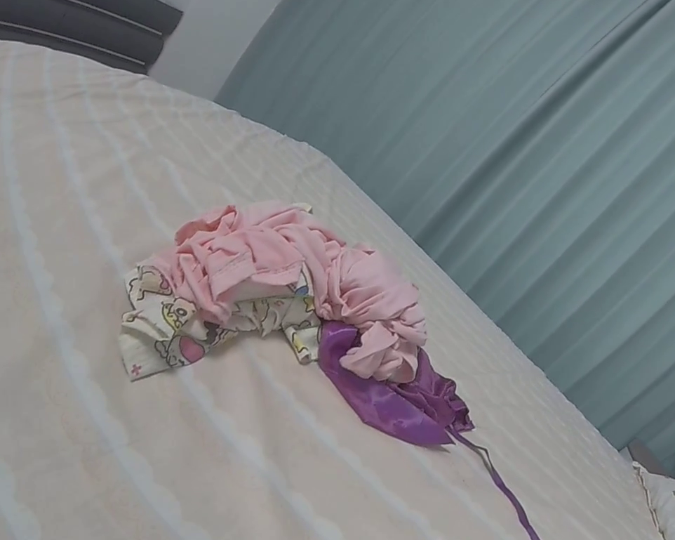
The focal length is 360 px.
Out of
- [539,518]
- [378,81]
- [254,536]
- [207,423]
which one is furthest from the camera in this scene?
[378,81]

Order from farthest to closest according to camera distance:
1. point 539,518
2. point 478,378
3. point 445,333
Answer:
point 445,333 > point 478,378 > point 539,518

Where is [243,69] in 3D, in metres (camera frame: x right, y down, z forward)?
(-0.586, -1.175, 2.147)

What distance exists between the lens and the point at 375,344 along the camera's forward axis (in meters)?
0.363

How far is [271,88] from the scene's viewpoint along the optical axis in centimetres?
201.9

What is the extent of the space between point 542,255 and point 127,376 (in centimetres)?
142.0

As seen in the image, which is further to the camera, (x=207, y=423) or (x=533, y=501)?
(x=533, y=501)

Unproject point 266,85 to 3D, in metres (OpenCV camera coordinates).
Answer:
(-0.423, -1.014, 2.041)

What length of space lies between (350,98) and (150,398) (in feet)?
5.715

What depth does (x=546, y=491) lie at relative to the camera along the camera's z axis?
16.34 inches

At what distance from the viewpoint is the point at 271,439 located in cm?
27.7

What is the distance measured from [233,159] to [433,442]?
0.664 metres

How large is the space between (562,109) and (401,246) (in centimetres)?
91.6

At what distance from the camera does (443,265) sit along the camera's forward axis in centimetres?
151.9

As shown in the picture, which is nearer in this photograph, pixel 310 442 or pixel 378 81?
pixel 310 442

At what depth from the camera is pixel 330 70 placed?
1.808 metres

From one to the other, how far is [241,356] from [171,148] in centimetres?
45.3

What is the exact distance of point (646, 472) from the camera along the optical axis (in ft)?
2.409

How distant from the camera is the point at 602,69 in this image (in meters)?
1.162

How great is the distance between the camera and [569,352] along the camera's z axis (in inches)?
48.27

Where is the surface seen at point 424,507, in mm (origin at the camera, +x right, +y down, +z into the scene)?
(72, 221, 287)

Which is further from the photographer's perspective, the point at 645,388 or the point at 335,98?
the point at 335,98

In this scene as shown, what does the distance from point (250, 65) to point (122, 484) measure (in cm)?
236.0
